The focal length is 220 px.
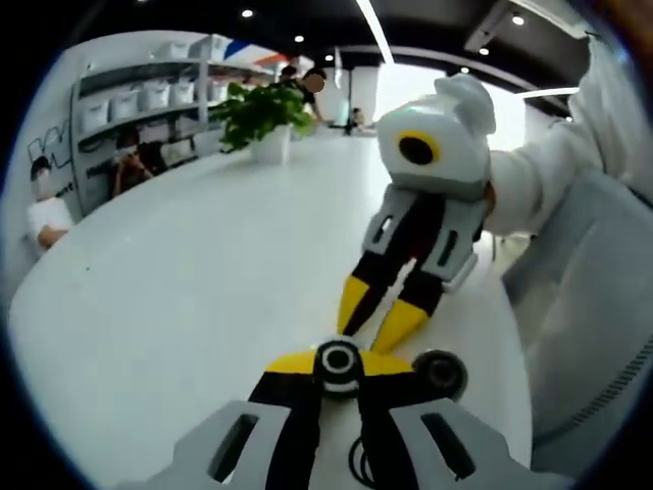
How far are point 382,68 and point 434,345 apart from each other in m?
5.401

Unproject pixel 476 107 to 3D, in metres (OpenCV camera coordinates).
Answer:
(0.085, -0.085, 0.087)

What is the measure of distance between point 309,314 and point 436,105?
0.174 metres

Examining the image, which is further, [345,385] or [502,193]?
[502,193]

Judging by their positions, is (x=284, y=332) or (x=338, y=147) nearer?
(x=284, y=332)

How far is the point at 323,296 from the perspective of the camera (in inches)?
7.36

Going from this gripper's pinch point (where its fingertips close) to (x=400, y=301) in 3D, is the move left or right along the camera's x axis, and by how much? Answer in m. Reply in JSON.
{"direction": "right", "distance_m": 0.037}

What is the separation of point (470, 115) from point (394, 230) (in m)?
0.098

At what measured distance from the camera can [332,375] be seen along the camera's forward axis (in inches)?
4.25

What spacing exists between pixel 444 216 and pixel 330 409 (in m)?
0.145

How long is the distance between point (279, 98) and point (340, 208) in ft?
1.554

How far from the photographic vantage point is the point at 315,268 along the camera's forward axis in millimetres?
219

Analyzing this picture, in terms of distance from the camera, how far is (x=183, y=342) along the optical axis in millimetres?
133

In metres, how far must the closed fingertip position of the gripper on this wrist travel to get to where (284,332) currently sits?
0.057

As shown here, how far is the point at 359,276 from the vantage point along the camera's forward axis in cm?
15.4

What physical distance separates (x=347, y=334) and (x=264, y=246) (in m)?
0.153

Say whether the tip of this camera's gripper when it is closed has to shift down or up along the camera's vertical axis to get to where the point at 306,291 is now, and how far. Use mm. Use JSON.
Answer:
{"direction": "up", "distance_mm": 22}

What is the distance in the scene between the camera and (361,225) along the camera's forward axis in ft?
0.981

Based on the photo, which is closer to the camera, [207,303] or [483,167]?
[483,167]

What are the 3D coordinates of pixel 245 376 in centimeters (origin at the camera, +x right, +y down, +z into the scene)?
(-6.0, 8.5, 12.0)

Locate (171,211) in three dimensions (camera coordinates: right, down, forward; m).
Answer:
(-0.334, -0.080, 0.352)

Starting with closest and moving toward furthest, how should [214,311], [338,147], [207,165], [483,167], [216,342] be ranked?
[483,167] → [216,342] → [214,311] → [207,165] → [338,147]

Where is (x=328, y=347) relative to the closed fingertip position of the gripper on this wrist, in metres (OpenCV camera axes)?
(-0.007, 0.001, 0.008)

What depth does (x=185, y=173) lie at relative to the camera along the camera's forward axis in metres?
0.681

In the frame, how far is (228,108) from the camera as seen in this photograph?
525mm

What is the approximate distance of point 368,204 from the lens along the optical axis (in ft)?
1.190

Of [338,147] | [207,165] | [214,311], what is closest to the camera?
[214,311]
